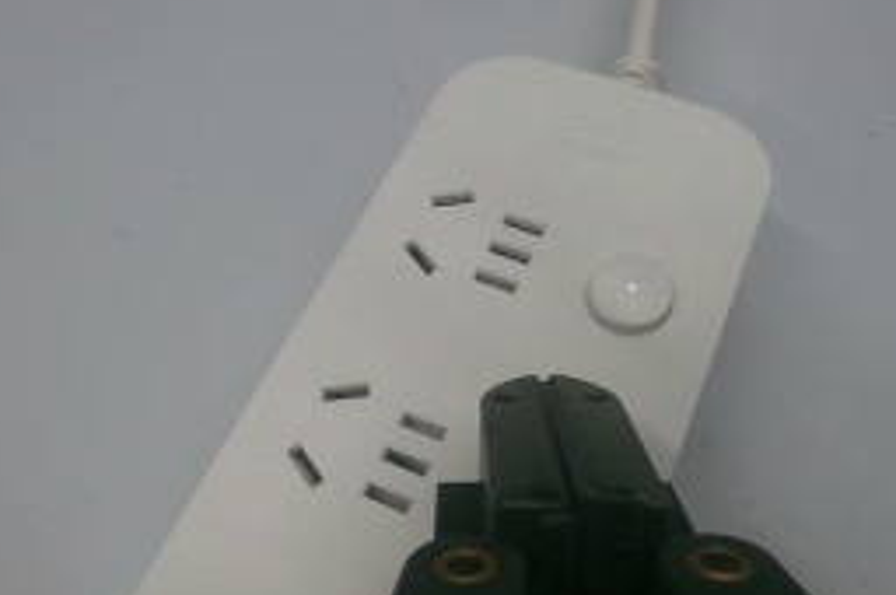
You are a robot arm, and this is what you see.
camera to the round white push button distance pls
Give it in mm. 128 mm.
What would you say the width of the round white push button is, in mm? 15 mm.
